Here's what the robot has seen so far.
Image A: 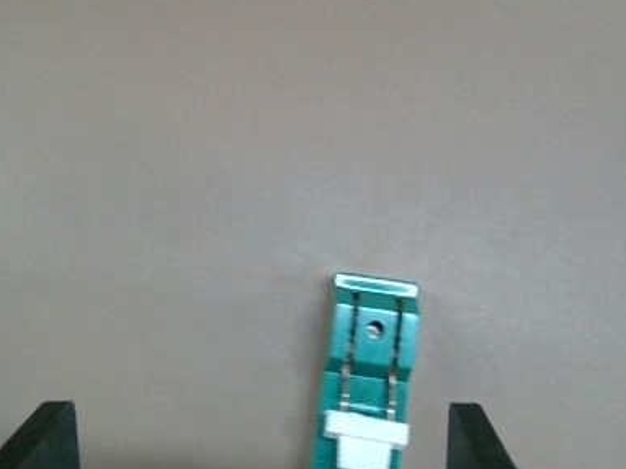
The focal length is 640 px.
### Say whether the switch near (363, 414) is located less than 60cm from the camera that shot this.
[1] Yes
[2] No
1

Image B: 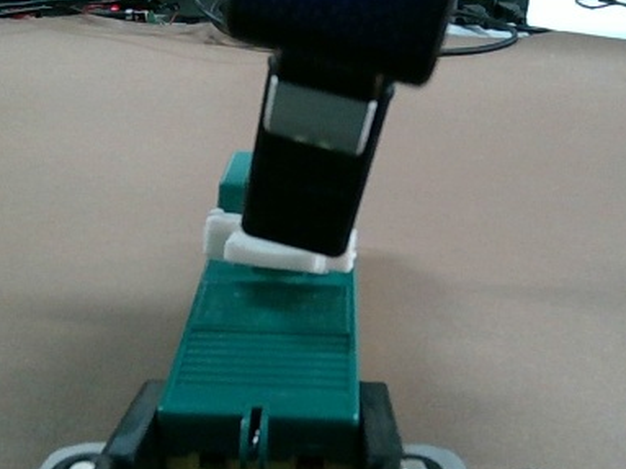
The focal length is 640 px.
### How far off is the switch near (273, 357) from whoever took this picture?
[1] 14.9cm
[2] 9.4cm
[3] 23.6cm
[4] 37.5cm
1

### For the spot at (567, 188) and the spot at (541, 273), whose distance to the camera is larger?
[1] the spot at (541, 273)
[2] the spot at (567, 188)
2

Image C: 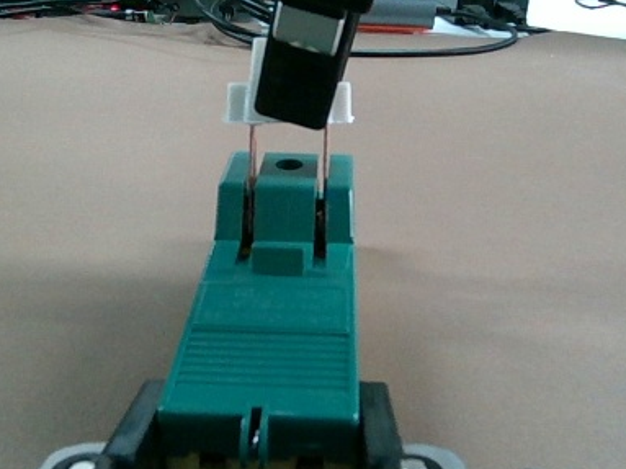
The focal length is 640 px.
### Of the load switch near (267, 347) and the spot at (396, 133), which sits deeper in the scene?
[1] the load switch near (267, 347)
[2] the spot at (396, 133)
2

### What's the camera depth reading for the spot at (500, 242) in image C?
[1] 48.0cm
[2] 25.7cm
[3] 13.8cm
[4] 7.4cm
2

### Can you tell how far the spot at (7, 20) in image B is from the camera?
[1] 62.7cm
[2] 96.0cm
1

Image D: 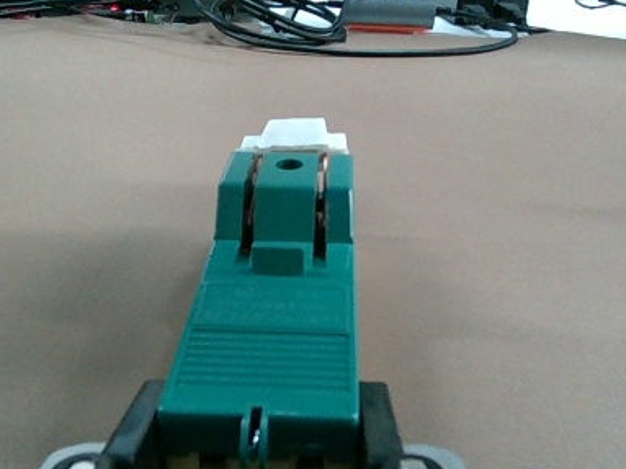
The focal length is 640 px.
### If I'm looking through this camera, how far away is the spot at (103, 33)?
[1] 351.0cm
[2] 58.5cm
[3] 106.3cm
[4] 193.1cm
2

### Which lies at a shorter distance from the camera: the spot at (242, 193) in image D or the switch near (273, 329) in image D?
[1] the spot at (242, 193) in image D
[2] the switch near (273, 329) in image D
2

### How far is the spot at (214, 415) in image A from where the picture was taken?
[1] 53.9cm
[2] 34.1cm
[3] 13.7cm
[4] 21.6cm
2

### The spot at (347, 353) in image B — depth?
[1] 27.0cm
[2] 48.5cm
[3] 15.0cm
3

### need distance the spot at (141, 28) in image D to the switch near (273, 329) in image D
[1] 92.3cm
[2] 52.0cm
2

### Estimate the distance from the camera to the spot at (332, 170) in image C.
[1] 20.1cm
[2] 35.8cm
1

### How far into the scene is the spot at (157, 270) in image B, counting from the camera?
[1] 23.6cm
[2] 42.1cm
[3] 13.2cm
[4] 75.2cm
1

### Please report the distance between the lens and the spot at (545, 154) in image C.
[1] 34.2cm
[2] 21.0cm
1

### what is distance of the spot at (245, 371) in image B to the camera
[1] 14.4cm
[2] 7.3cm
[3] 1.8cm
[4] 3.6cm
1

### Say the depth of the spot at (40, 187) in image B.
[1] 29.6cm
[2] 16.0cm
1

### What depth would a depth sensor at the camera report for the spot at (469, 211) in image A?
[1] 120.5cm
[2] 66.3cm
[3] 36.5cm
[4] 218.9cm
3

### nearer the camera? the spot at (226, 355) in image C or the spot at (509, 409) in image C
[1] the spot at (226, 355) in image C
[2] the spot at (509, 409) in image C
1

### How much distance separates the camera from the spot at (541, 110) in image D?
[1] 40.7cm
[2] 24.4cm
1

